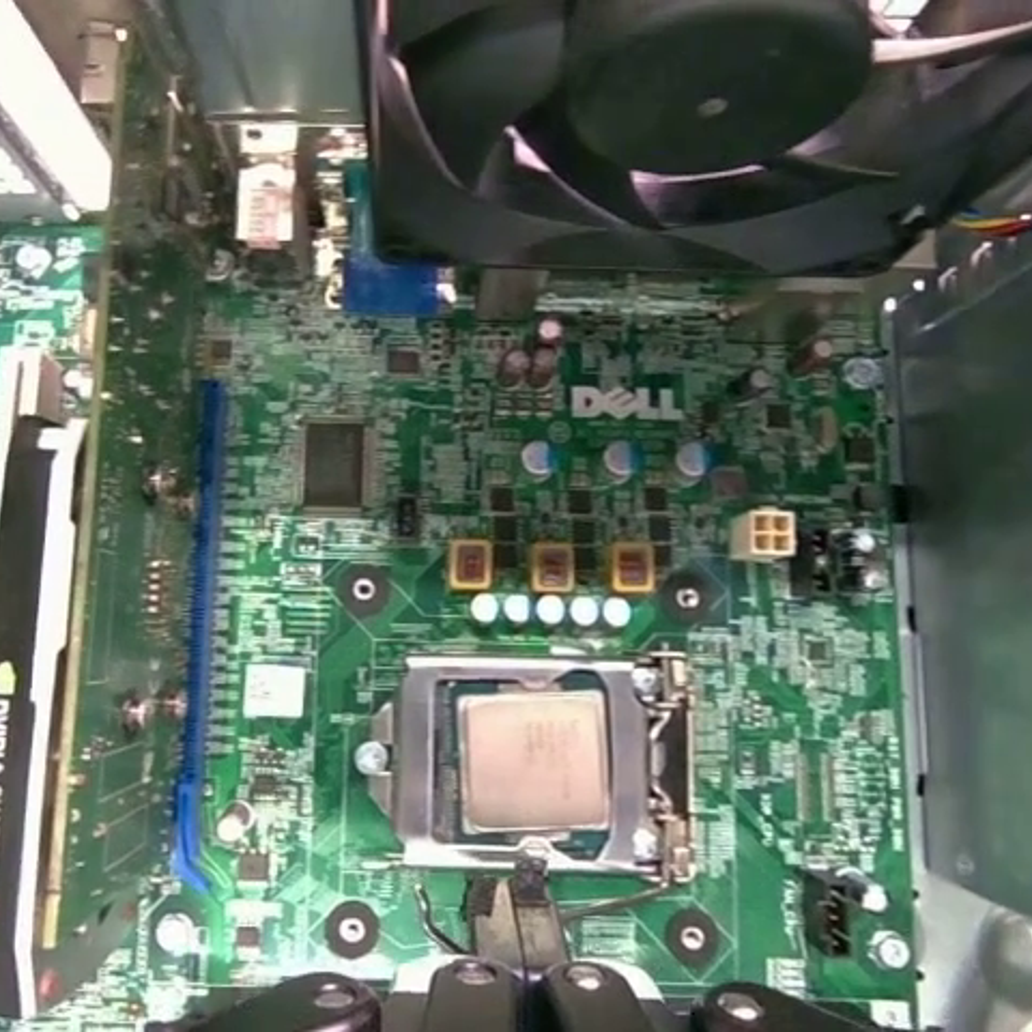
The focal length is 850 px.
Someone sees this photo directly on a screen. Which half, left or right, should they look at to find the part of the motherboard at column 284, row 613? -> Left.
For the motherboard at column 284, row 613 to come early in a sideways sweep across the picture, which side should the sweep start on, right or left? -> Left.
